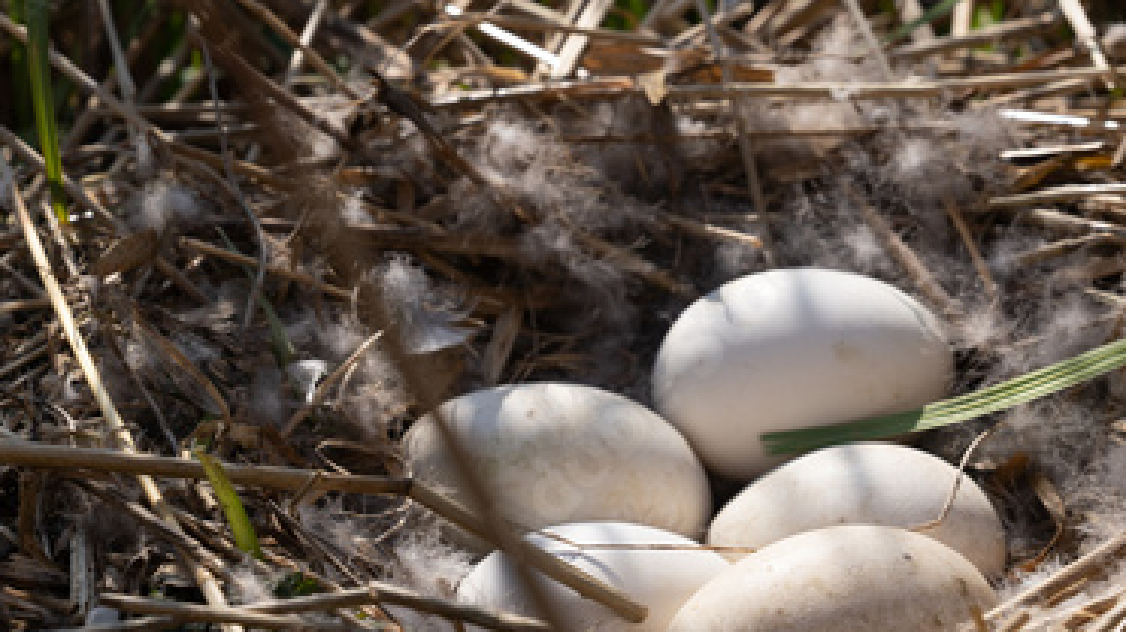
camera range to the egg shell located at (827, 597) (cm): 61.4
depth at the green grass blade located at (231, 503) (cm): 61.6
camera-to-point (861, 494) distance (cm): 67.9
